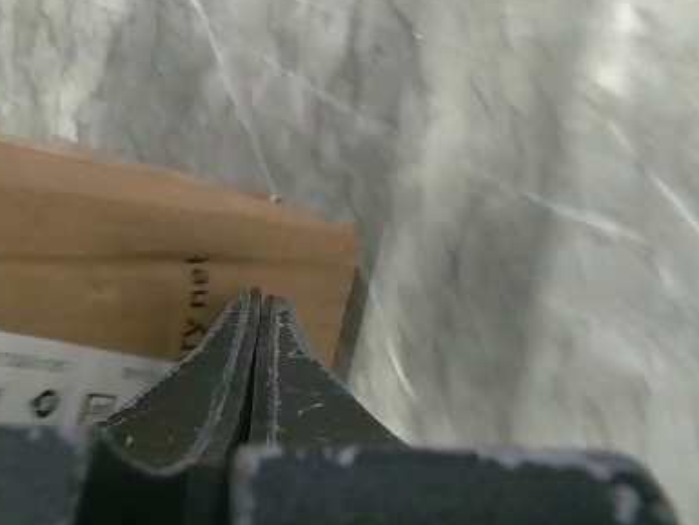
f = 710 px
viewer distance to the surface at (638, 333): 177 millimeters
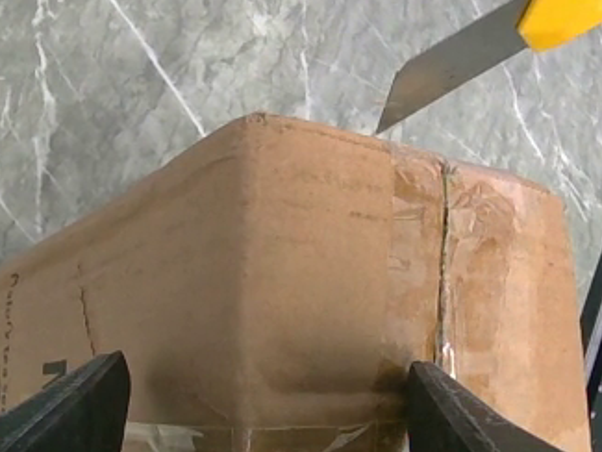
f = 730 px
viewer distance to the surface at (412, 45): 469 millimeters
